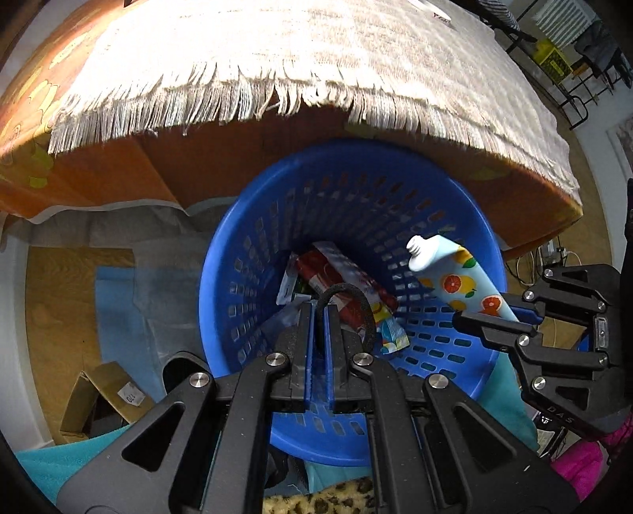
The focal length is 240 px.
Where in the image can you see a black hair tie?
(356, 301)

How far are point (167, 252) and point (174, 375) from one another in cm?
20.5

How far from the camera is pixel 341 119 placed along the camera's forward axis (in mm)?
123

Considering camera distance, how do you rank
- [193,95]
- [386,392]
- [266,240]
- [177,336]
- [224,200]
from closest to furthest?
[386,392]
[193,95]
[266,240]
[224,200]
[177,336]

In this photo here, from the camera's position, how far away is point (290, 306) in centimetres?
32.4

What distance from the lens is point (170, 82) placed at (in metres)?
0.094

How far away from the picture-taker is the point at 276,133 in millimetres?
134

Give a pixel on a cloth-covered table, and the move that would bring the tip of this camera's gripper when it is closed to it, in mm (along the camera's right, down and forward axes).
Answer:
[277,59], offset (-23, -146, -21)

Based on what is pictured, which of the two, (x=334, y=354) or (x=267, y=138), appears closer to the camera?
(x=334, y=354)

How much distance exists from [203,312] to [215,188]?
0.138 m

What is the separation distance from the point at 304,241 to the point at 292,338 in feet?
0.867

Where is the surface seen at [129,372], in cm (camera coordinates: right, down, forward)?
(-33.4, 21.7, 29.5)

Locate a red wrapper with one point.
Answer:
(336, 277)

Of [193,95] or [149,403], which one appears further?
[149,403]

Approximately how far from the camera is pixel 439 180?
184 mm

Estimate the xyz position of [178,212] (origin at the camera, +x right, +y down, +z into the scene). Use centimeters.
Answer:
(-23.3, -6.4, 35.7)

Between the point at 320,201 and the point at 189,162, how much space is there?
133mm

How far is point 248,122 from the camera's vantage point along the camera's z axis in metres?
0.119

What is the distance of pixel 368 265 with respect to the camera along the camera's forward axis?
38.1cm

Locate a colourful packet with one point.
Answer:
(390, 336)

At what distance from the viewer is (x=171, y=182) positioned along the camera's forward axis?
0.608ft
